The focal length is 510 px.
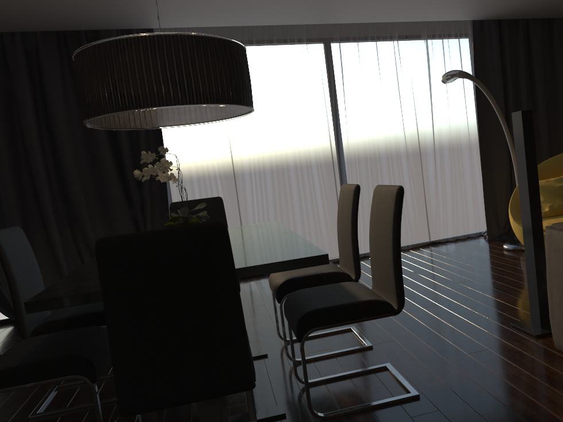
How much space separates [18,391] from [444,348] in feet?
8.14

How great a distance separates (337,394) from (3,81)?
4060 millimetres

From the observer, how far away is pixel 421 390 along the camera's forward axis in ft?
7.60

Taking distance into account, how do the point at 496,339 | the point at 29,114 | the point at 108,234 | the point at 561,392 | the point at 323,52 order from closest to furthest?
the point at 561,392 → the point at 496,339 → the point at 29,114 → the point at 108,234 → the point at 323,52

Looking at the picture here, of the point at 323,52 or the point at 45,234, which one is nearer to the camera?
the point at 45,234

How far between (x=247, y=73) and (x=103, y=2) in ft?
6.73

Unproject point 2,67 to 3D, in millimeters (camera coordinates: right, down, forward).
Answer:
(-2420, -1255, 4714)

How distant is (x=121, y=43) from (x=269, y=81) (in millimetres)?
3346

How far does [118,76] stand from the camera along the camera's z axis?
2187 millimetres

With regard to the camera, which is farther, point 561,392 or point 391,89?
point 391,89

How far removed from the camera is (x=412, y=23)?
573 centimetres

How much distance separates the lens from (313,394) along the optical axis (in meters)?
2.46

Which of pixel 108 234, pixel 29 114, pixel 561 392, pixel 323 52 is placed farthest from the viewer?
pixel 323 52

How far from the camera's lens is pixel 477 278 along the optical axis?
13.5ft

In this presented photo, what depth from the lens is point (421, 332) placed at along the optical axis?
307 centimetres

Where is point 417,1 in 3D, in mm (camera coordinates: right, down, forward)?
(1250, -1936, 4534)

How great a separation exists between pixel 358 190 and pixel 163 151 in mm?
1136

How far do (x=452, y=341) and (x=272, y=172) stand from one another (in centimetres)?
301

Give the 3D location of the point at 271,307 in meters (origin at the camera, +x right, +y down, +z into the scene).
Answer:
(-0.08, 0.79, 4.19)

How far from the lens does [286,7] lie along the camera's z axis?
14.5 ft

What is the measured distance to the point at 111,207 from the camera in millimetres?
4943

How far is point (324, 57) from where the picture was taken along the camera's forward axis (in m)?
5.51

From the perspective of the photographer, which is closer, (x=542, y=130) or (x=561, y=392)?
(x=561, y=392)
